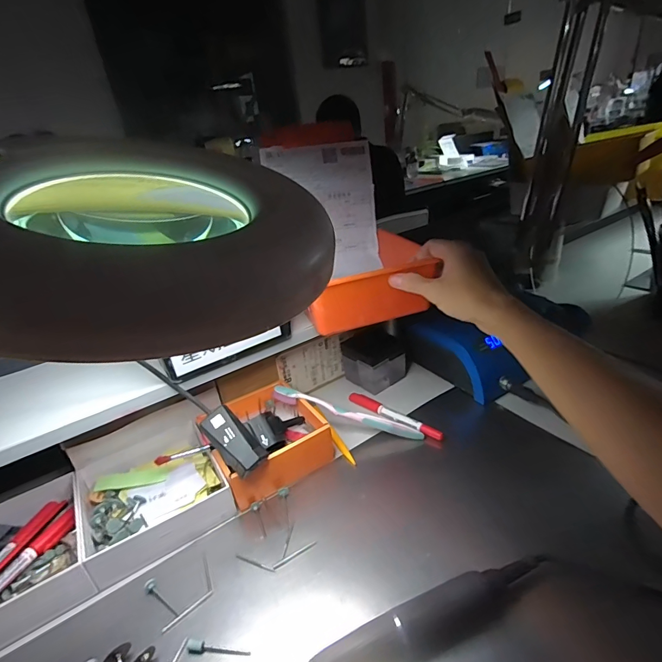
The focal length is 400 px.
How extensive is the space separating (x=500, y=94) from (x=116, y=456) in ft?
2.79

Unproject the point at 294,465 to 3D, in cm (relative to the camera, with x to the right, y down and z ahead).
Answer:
(-4.0, 14.6, 43.1)

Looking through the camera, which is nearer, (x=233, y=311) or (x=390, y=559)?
(x=233, y=311)

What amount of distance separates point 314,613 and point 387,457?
0.590 ft

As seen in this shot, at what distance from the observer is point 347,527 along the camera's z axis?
38.0 centimetres

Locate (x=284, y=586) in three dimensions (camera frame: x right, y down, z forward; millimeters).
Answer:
(-39, 216, 336)

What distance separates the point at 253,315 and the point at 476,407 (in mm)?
417

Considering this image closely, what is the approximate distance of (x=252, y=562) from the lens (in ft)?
1.17

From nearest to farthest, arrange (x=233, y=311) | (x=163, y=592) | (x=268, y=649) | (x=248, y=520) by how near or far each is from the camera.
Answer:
(x=233, y=311) < (x=268, y=649) < (x=163, y=592) < (x=248, y=520)

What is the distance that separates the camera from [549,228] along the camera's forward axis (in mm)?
690

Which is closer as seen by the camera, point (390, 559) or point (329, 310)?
point (390, 559)

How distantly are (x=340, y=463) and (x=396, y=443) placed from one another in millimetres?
72

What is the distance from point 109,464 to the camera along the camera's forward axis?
0.45 m

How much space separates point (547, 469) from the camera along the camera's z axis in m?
0.40

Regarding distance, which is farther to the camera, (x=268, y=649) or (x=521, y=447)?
(x=521, y=447)

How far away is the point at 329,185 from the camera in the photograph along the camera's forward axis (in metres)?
0.53

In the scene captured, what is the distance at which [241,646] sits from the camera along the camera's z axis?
0.30 m

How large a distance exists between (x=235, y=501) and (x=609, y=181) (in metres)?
0.73

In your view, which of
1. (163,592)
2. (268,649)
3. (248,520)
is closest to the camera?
(268,649)

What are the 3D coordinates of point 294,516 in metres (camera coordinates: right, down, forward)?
(-0.036, 0.185, 0.395)

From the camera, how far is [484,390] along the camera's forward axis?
1.651 ft

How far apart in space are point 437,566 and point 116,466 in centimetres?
36.0
